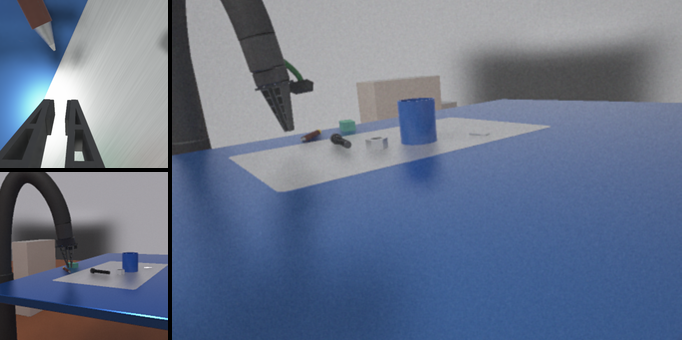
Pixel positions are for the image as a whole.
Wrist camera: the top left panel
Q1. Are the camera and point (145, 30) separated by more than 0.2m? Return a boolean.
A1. false

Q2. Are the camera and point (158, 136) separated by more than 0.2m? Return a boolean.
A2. false

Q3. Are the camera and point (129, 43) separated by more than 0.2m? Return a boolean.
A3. false

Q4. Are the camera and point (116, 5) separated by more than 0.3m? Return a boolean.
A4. false

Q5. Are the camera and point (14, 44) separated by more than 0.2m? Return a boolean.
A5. false

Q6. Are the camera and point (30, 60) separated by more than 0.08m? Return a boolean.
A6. true

